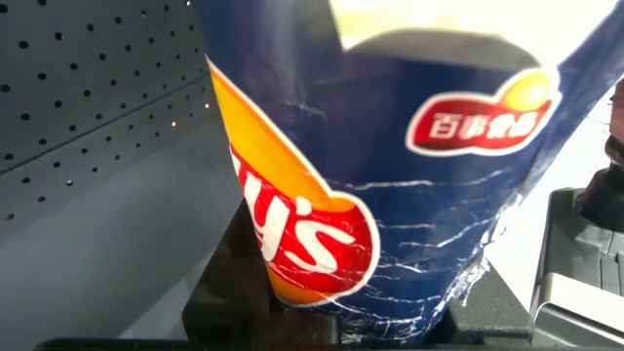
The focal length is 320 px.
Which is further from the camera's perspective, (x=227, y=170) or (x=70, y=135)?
(x=227, y=170)

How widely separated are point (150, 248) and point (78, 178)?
0.349 feet

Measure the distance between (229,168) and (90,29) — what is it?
17.4 centimetres

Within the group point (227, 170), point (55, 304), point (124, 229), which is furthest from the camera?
point (227, 170)

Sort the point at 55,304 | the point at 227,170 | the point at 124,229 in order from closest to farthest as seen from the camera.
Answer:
the point at 55,304
the point at 124,229
the point at 227,170

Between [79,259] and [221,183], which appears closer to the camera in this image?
[79,259]

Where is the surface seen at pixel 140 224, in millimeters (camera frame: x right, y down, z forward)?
(-153, 40, 285)

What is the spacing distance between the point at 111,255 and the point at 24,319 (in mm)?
63

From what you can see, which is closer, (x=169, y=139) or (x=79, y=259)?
(x=79, y=259)

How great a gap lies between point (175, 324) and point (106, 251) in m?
0.091

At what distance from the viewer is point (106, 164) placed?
0.317m

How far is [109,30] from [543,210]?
65.3 centimetres

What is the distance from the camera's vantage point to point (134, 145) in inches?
13.27

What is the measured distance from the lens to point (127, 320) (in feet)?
0.744

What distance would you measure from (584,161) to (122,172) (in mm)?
774

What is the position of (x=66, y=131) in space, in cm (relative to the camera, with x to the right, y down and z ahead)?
(-21.6, -4.3, 27.8)

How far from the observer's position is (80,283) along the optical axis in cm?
24.0

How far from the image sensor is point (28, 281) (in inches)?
9.20

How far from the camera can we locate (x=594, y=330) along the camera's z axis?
346mm

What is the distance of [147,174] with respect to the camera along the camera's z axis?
1.093ft

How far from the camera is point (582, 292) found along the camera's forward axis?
0.374 meters

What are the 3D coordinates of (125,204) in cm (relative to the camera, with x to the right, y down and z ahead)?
(-17.7, 2.3, 30.0)

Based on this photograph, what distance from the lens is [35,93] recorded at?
249 millimetres
